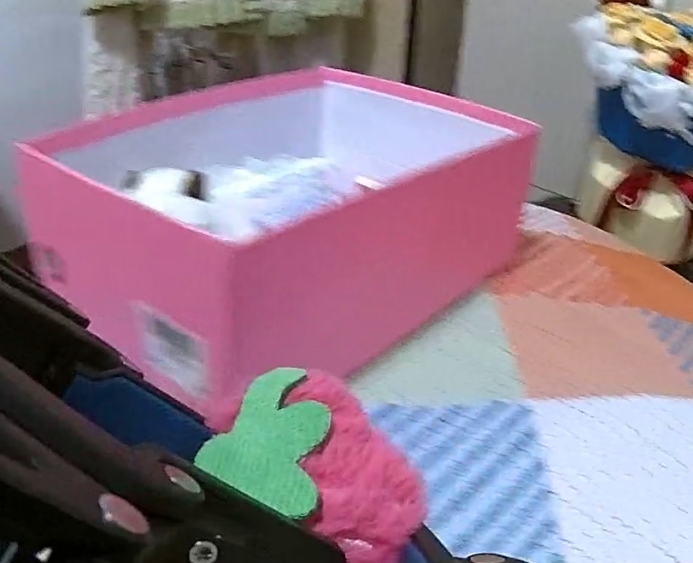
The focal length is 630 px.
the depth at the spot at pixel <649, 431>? Relative to the camera, the spot at pixel <649, 431> sits at a depth of 33.3 cm.
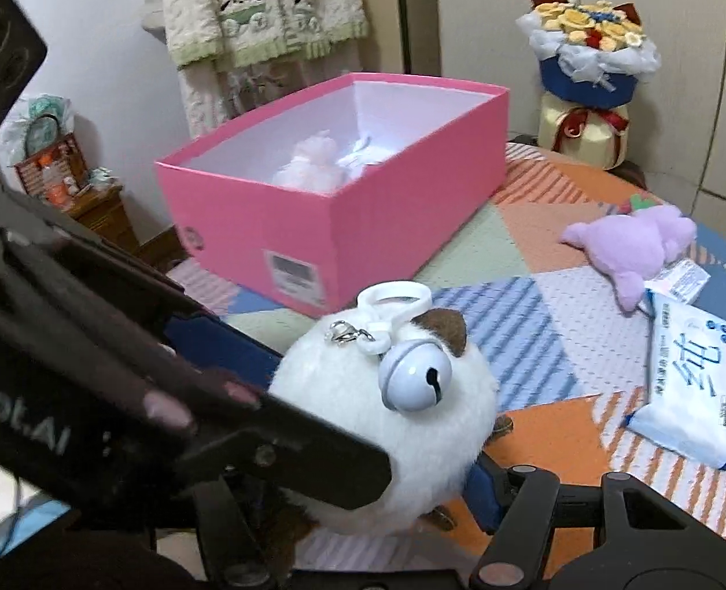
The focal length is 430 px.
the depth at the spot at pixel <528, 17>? Relative to the camera, the spot at pixel <528, 17> sits at a depth of 63.8 cm.
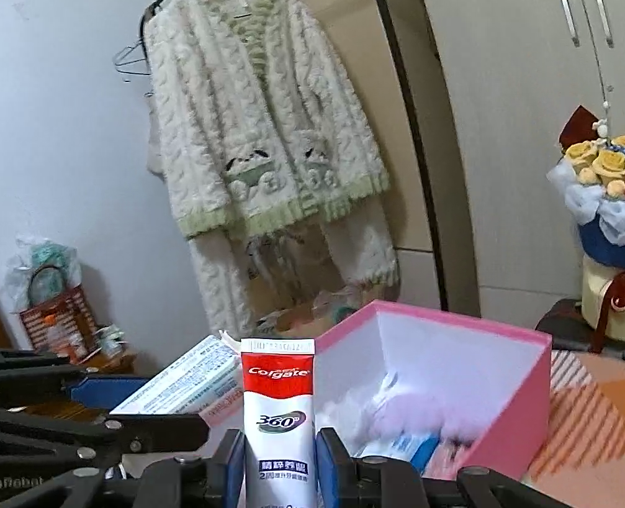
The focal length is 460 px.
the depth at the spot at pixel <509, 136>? Relative to the camera, the spot at pixel <509, 136> sits at a depth of 92.9 cm.
